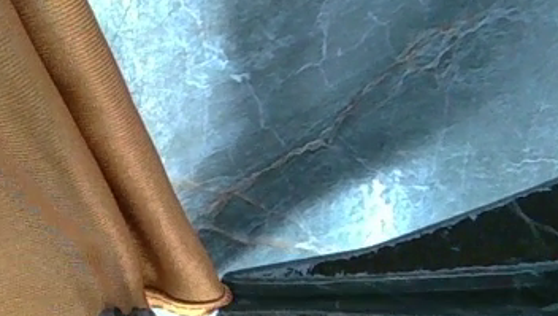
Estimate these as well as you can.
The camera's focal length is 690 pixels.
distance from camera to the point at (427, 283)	5 in.
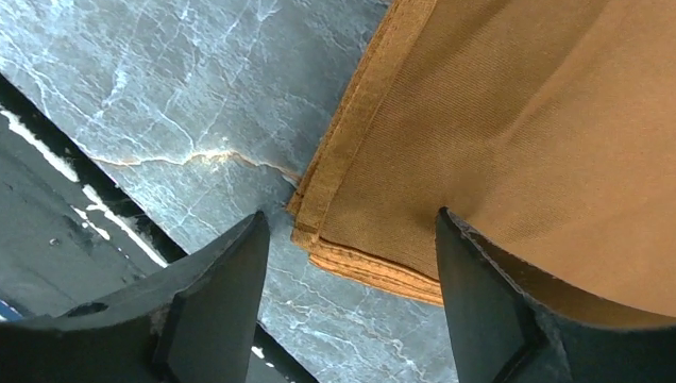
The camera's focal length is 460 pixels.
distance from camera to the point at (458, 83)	5 in.
